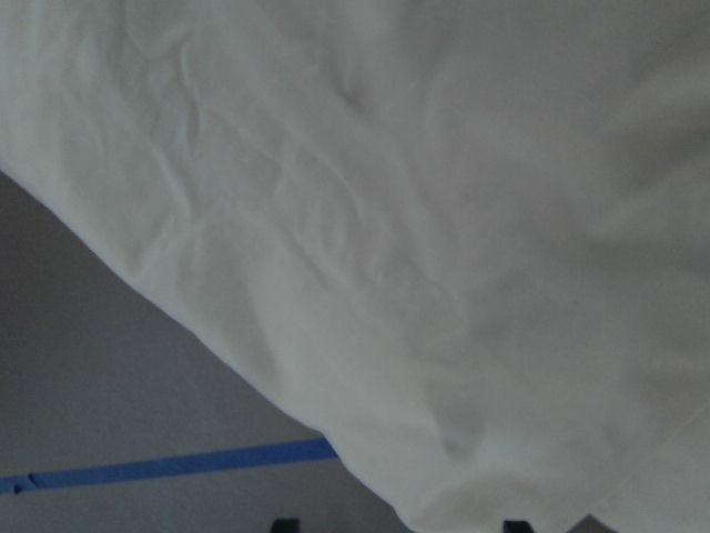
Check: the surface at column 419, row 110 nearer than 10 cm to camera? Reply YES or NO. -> NO
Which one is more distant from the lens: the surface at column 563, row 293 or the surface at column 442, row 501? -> the surface at column 442, row 501
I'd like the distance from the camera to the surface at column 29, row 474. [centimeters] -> 28.1 cm
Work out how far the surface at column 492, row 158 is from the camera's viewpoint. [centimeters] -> 16.2 cm
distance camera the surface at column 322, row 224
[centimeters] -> 18.5 cm
